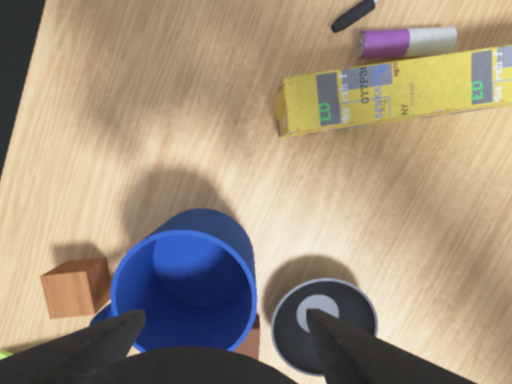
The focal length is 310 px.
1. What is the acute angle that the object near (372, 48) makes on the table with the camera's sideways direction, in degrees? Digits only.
2
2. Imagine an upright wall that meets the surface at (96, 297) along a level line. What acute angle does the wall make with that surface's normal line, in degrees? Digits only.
89
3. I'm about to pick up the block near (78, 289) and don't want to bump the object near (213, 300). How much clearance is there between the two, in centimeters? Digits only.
0.5
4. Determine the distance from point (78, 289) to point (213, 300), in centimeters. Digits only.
10.5
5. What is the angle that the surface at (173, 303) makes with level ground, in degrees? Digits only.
89
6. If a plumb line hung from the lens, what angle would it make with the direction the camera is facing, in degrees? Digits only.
6
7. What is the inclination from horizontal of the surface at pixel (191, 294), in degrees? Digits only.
0
